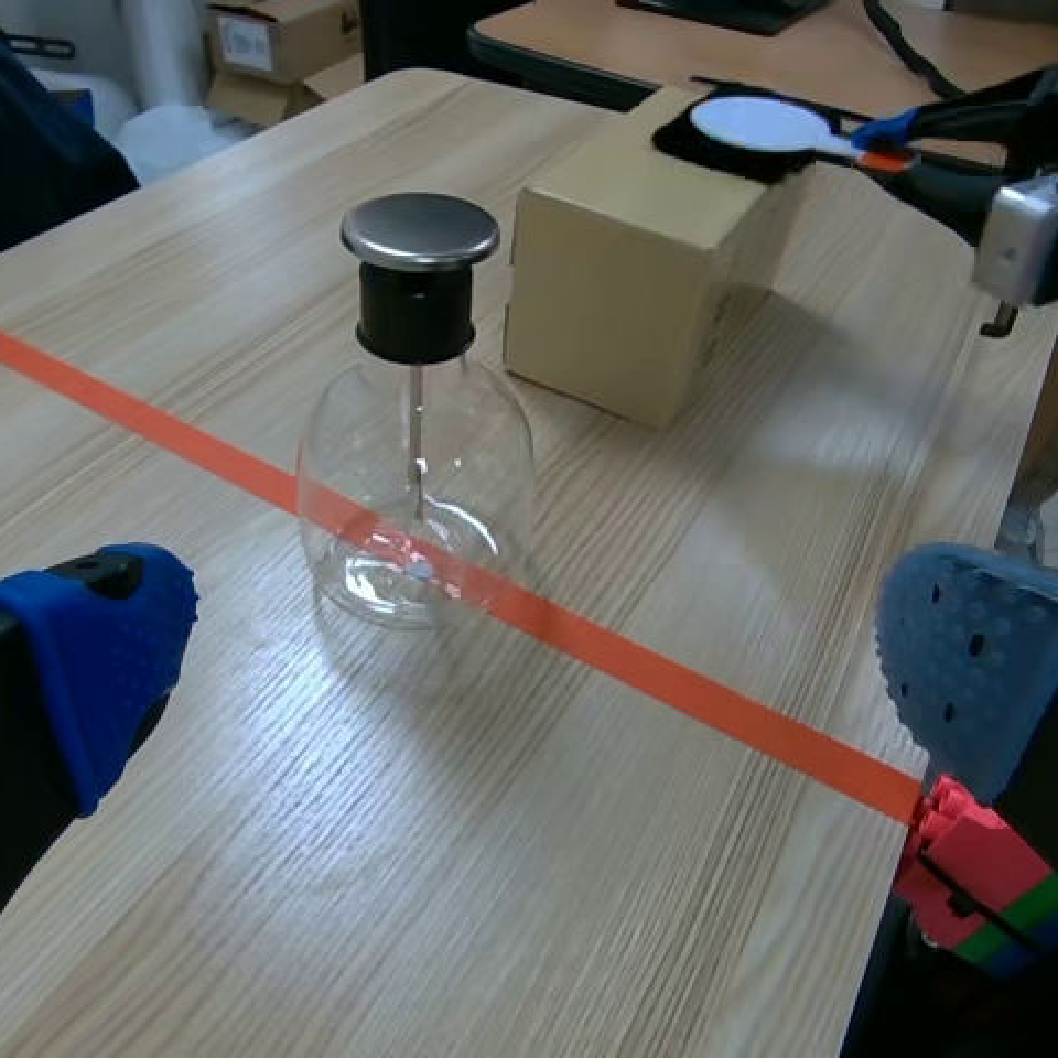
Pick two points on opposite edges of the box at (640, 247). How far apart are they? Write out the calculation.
Physical size ≈ 13.0 cm
Opposite edges: (539, 383), (700, 168)
Size in the image = √((700 − 539)² + (383 − 168)²) = 269 px
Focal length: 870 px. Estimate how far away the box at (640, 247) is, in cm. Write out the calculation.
Depth = focal length × physical size ÷ size in the image = 870 × 13.0 ÷ 269 = 42.0 cm
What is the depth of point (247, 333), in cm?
49.5
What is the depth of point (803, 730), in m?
0.323
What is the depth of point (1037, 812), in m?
0.086
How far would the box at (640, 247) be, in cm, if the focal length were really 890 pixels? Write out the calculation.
Depth = focal length × physical size ÷ size in the image = 890 × 13.0 ÷ 269 = 43.0 cm
